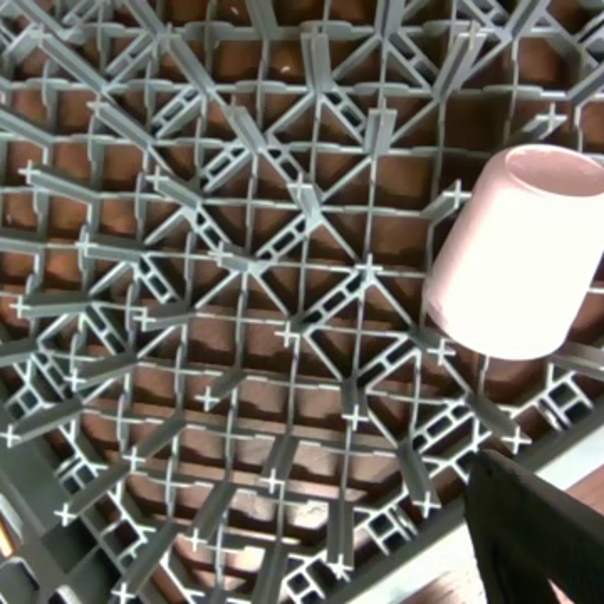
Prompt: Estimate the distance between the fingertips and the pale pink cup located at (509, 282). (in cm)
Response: 20.6 centimetres

